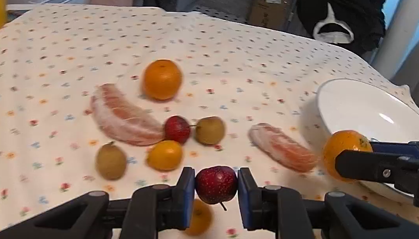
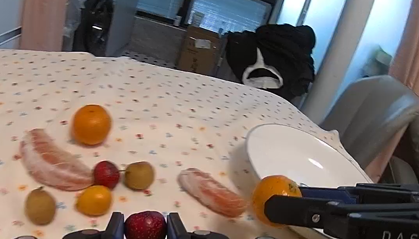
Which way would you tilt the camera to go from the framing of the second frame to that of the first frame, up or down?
down
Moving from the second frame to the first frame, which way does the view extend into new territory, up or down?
down
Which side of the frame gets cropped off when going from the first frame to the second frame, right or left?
left
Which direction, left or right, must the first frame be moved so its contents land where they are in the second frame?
left
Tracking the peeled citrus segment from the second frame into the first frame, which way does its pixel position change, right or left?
right
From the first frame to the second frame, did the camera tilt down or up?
up
